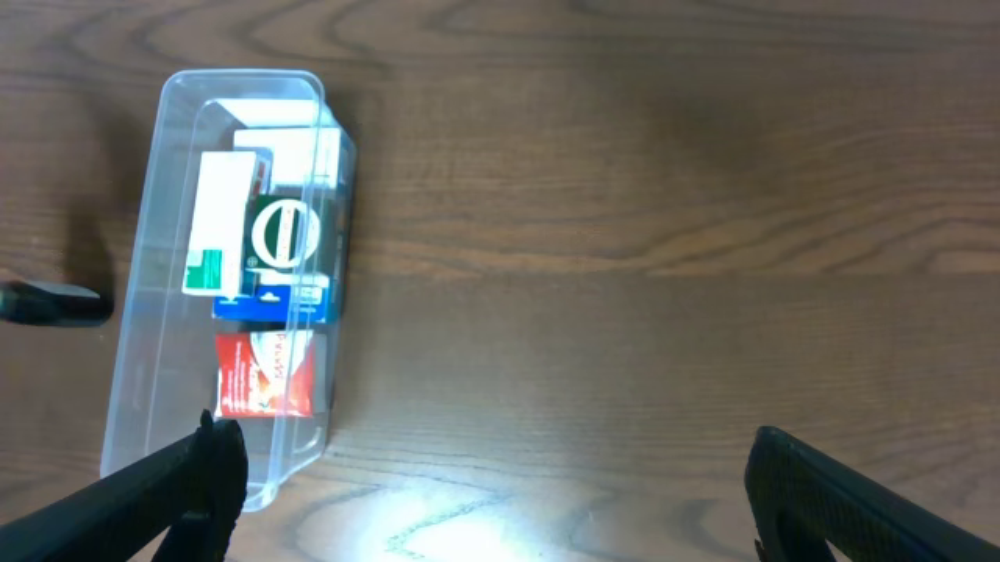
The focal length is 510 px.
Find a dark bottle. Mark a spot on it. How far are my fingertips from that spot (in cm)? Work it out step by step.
Where the fingertips would meet: at (494, 464), depth ≈ 9.5 cm
Dark bottle: at (36, 303), depth ≈ 40.5 cm
Forward = object depth - fingertip depth = 40.5 - 9.5 = 31.0 cm
Right of the fingertips ≈ -37.0 cm
Down from the fingertips ≈ -1.5 cm
Total distance = sqrt(forward^2 + right^2 + down^2) = sqrt(31.0^2 + (-37.0)^2 + (-1.5)^2) = 48.3 cm
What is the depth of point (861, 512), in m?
0.067
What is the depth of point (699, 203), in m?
0.430
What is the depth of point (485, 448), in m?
0.422
